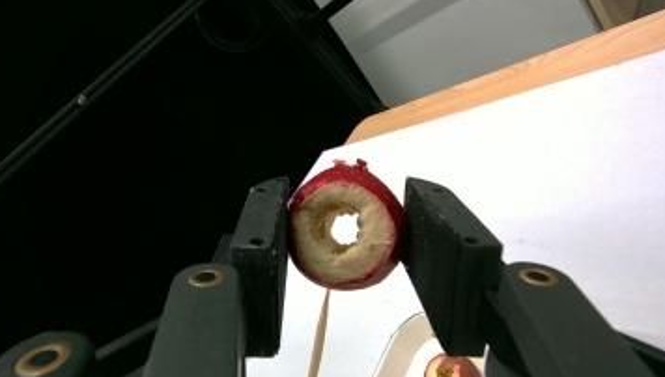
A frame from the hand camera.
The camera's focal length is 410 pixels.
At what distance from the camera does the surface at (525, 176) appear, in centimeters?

Roughly 31 centimeters.

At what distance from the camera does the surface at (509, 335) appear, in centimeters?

Roughly 6 centimeters.

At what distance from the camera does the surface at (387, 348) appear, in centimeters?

Roughly 26 centimeters.

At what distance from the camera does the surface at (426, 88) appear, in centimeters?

Roughly 184 centimeters.

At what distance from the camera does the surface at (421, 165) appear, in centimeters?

Roughly 43 centimeters.

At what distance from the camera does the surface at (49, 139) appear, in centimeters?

Roughly 102 centimeters.

